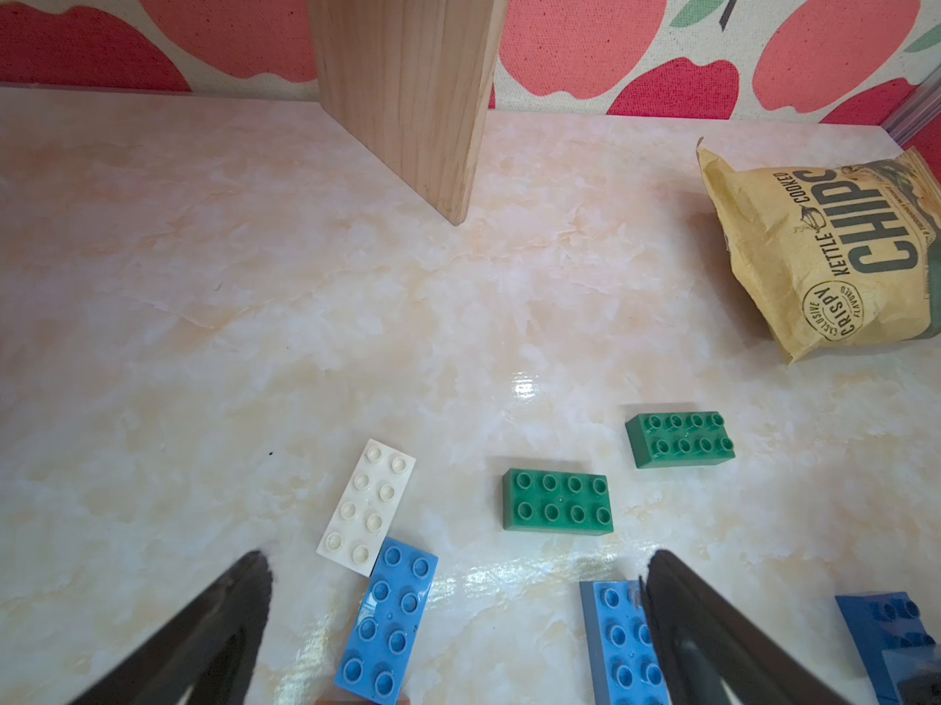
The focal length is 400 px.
* **gripper centering move for the central light blue brick located at column 614, row 641:** right by 0.081 m; down by 0.136 m
* **fingertips → the white brick located at column 367, row 509:** 0.143 m
* **TCP advance needed to reach the central light blue brick located at column 614, row 641:** 0.057 m
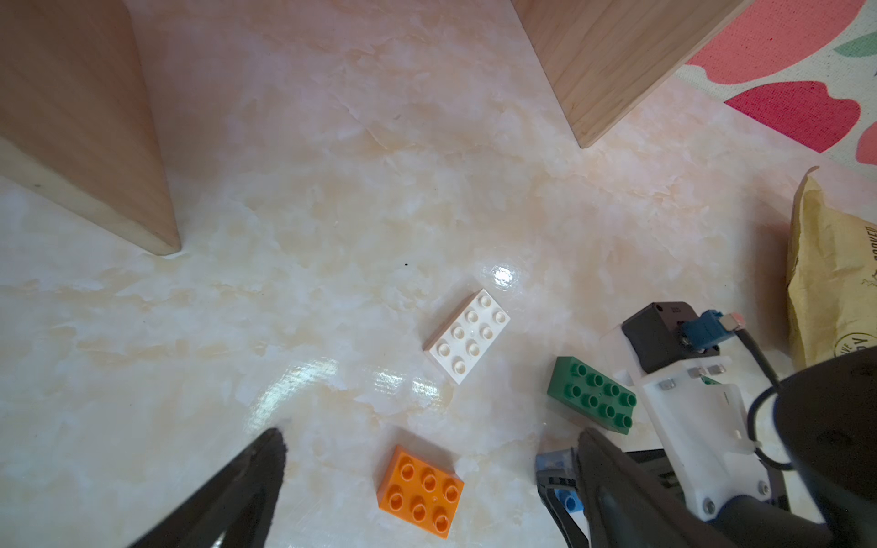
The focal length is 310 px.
* **gripper centering move for the orange brick:** left by 0.008 m; down by 0.117 m
* **TCP advance needed to reach the orange brick:** 0.053 m
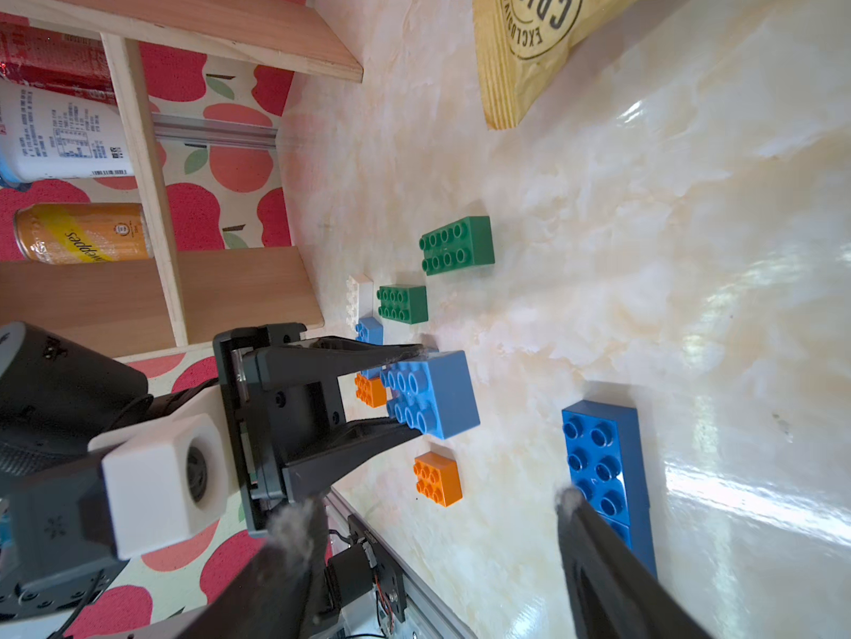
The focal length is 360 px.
* **TCP advance needed to reach the long dark blue brick located at column 601, row 465:** 0.061 m
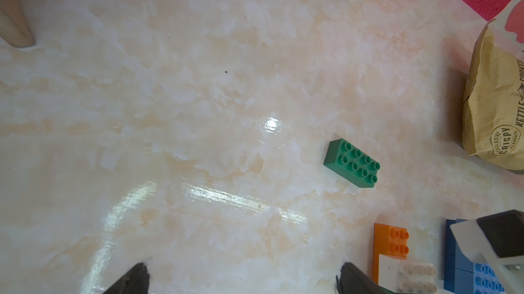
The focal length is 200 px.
* **TCP advance needed to reach the spare green brick located at column 351, row 164:** 0.143 m
